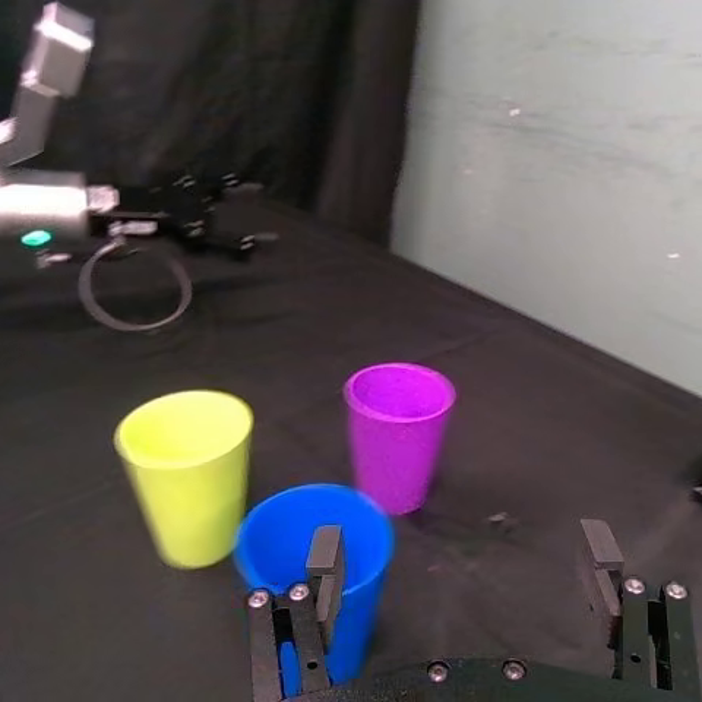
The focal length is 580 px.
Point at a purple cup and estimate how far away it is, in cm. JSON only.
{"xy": [399, 402], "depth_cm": 38.2}
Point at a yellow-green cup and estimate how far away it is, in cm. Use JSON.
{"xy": [182, 445], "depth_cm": 32.1}
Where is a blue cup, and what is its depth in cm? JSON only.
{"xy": [277, 533], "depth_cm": 26.4}
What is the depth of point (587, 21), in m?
0.784
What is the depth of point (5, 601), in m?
0.288
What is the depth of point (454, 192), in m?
1.051
